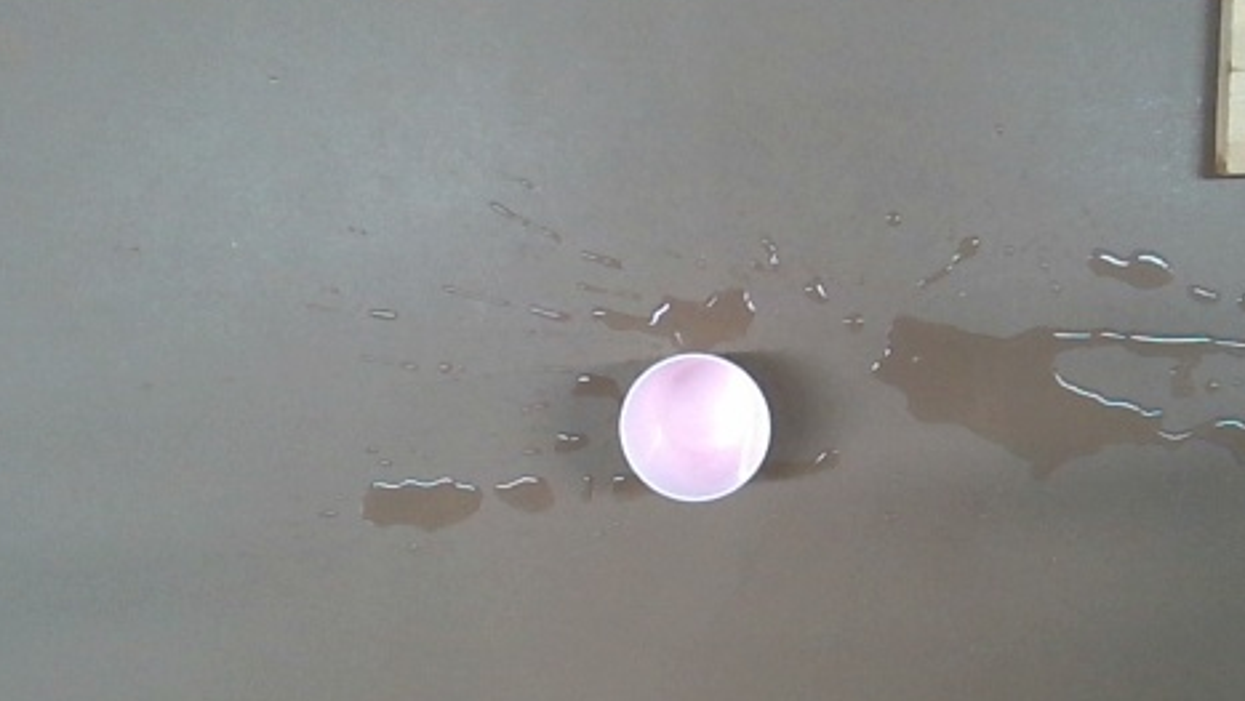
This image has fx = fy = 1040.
I'm about to grab the pink cup. How wide is it? Tell me briefly.
Around 7.9 cm, I'd say.
What's the distance from my viewpoint to the pink cup? Tell me briefly.
Depth: 55.0 cm.
